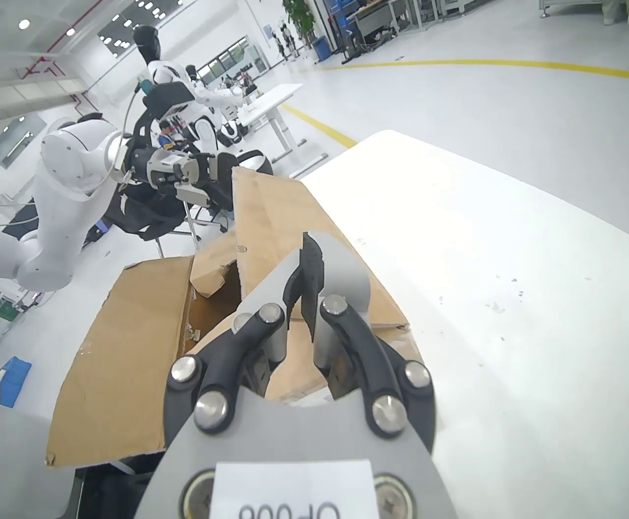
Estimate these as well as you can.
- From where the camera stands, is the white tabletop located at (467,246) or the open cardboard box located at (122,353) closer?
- the open cardboard box
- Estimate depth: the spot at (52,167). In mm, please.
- 327mm
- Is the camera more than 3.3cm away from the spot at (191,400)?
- yes
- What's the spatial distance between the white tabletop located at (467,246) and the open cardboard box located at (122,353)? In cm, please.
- 48.9cm
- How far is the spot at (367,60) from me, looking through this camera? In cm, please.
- 377.4cm
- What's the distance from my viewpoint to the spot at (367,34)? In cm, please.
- 394.9cm
